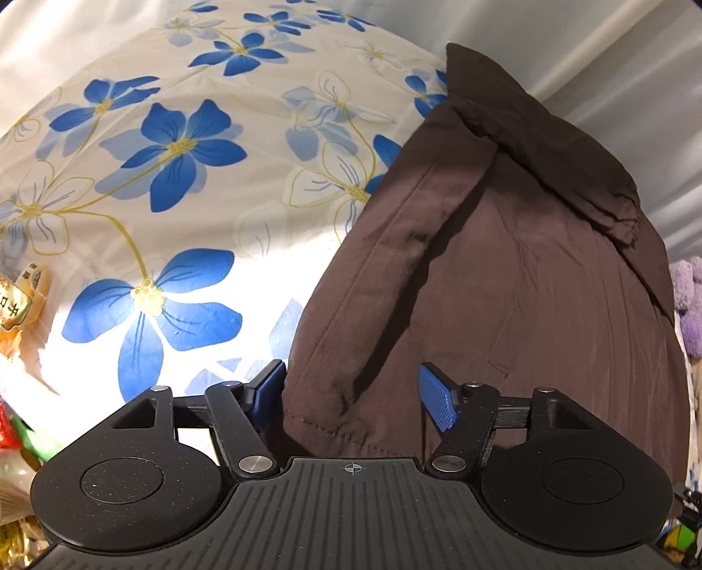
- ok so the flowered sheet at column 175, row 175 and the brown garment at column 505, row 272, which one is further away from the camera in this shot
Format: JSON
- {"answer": "brown garment"}
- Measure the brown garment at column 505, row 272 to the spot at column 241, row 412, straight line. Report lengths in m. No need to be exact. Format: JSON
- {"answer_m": 0.23}
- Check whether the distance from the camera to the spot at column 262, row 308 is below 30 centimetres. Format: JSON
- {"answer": true}
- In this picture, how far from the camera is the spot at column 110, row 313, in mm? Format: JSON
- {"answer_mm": 144}
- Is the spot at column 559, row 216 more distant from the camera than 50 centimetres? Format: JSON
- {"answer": false}
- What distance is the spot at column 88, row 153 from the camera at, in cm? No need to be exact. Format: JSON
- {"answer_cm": 17}
